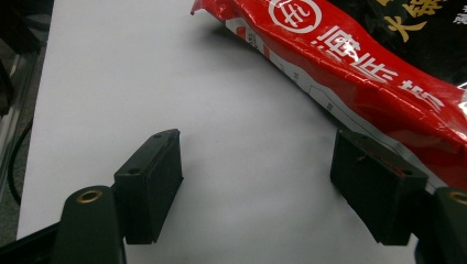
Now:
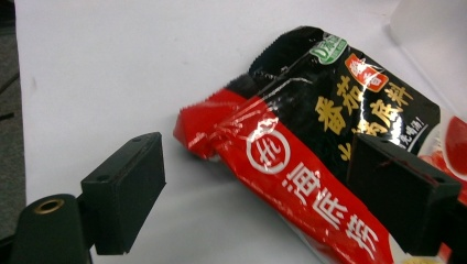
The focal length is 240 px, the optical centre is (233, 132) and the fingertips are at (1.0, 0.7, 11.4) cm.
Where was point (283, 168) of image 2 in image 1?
[313, 30]
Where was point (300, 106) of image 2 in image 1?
out of view
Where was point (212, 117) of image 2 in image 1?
out of view
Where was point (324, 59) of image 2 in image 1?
out of view
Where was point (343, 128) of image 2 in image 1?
[390, 1]
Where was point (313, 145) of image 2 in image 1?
[351, 10]
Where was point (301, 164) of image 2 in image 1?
[335, 27]
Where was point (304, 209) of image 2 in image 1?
[342, 64]
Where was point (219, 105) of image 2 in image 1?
out of view
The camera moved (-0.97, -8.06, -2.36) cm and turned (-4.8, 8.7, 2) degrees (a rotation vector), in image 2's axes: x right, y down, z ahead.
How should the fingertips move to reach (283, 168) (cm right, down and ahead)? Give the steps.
Match in image 1: (313, 30)
Lens distortion: small
Without the rotation = (313, 30) rotated by (4.8, -8.7, -2) degrees = (273, 8)
Parallax in y = 8 − 168 = -160 px
Pixels from centre = 8 − 132 = -124 px
Depth = (focal length × move down − pixels from centre × move ahead) ÷ parallax = (240 × (-8.06) − (-124) × (-2.36)) ÷ (-160) = (-1934.4 − 292.64) ÷ (-160) = -2227.04 ÷ (-160) = 13.9 cm
Right of the camera = (x − centre x) × depth ÷ focal length = (283 − 233) × 13.9 ÷ 240 = 2.9 cm
Down from the camera = (y − centre y) × depth ÷ focal length = (168 − 132) × 13.9 ÷ 240 = 2.1 cm
From the fingertips = (right, down, depth) − fingertips = (2.9, 2.1, 13.9) − (1.0, 0.7, 11.4) = (1.9, 1.4, 2.5) cm
Between the fingers? no
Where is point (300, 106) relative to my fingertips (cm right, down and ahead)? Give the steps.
Match in image 1: out of view, so can't triangulate
Depth ≈ 15.2 cm
Right of the camera = (x − centre x) × depth ÷ focal length = (300 − 233) × 15.2 ÷ 240 = 4.2 cm
Down from the camera = (y − centre y) × depth ÷ focal length = (106 − 132) × 15.2 ÷ 240 = -1.6 cm
From the fingertips = (right, down, depth) − fingertips = (4.2, -1.6, 15.2) − (1.0, 0.7, 11.4) = (3.2, -2.3, 3.8) cm
Between the fingers? no
